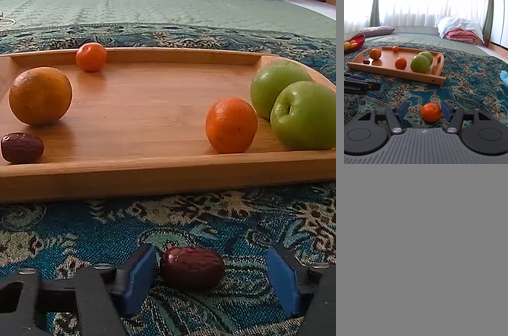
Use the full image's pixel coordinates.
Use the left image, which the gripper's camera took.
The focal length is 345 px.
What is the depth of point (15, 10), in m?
0.77
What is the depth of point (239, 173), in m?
0.22
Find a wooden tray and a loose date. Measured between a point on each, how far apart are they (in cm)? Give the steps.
Wooden tray: at (141, 179), depth ≈ 20.2 cm
Loose date: at (191, 268), depth ≈ 15.4 cm
Difference across the image ≈ 5.1 cm
Depth difference = 20.2 - 15.4 = 4.8 cm
Total distance = sqrt(difference across the image^2 + depth difference^2) = sqrt(5.1^2 + 4.8^2) = 7.0 cm
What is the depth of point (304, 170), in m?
0.23
